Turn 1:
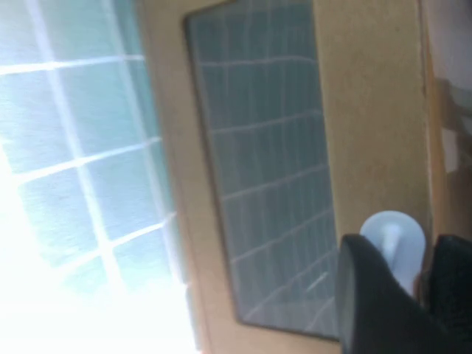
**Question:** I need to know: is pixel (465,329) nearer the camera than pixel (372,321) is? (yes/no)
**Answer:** no

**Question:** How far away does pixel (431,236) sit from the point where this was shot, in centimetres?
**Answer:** 11.0

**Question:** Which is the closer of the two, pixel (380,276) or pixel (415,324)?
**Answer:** pixel (415,324)

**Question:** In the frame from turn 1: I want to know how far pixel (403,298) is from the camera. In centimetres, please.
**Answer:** 7.8

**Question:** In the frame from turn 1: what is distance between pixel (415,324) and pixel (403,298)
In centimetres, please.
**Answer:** 1.2

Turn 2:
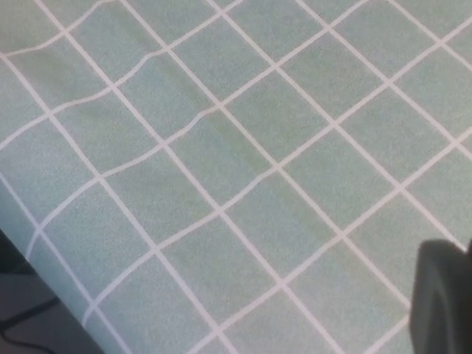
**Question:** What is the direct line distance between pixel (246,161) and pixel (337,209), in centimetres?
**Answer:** 4.0

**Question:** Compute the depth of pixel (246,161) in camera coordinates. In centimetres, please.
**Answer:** 24.8

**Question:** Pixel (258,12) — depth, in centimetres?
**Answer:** 27.6

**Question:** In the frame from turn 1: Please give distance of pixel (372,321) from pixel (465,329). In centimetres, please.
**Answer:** 4.1

